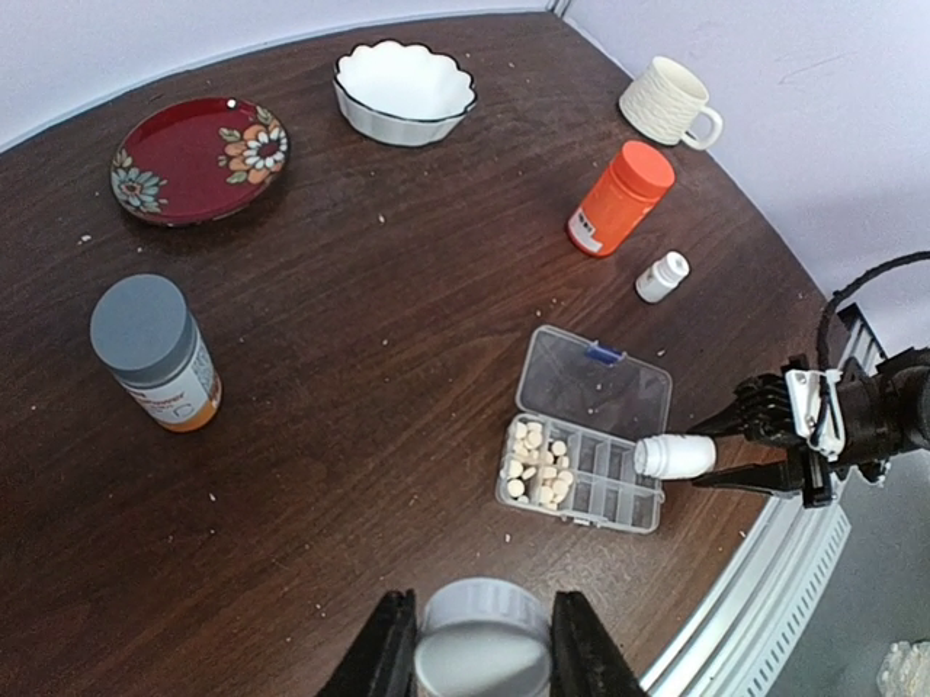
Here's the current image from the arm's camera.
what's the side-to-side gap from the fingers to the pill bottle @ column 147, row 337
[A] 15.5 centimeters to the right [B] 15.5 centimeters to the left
B
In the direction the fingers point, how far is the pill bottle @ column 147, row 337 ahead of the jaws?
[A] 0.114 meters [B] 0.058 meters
A
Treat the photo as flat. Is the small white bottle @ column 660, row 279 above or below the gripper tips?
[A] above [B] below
A
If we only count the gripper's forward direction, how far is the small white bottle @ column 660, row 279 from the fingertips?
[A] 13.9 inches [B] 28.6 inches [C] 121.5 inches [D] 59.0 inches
A
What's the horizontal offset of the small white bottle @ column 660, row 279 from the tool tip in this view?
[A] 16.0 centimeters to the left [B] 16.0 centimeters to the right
B
